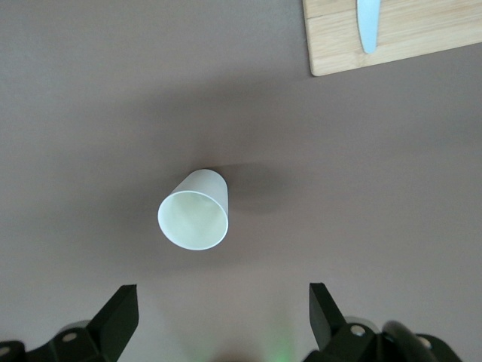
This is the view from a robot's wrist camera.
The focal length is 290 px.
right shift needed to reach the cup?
no
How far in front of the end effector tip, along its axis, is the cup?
approximately 18.3 cm
